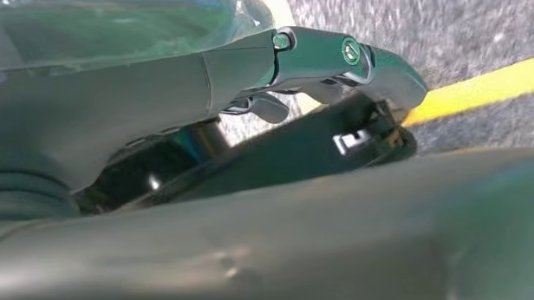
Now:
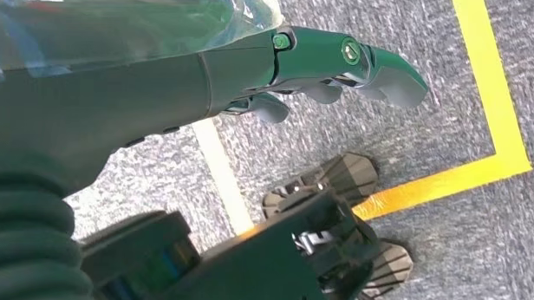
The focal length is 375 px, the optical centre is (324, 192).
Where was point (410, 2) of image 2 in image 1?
out of view
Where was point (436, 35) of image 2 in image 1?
out of view
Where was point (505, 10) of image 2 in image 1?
out of view
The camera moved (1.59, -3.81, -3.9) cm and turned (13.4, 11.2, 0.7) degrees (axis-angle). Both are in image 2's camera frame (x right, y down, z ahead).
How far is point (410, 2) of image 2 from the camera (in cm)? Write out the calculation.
In image 1: out of view, so can't triangulate
Depth: about 63.3 cm
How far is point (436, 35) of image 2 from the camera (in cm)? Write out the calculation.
In image 1: out of view, so can't triangulate
Depth: about 63.5 cm
